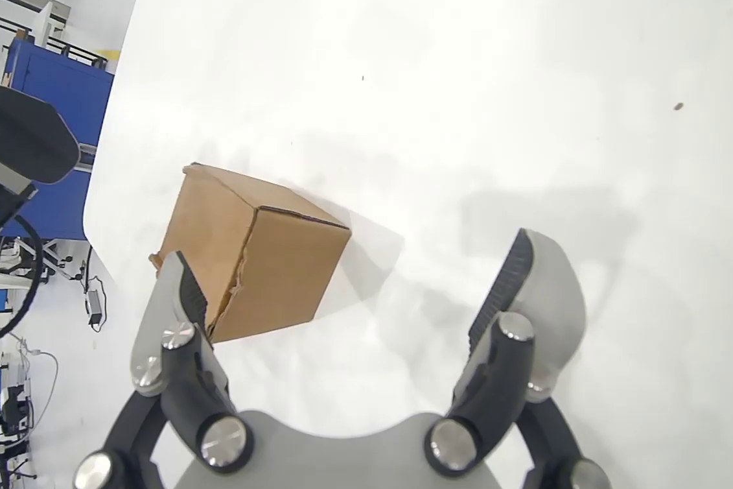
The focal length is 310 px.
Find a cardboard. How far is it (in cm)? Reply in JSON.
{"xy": [264, 253], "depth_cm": 16.0}
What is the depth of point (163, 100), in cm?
41.9
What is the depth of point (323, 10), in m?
0.251
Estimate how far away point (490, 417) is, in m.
0.063
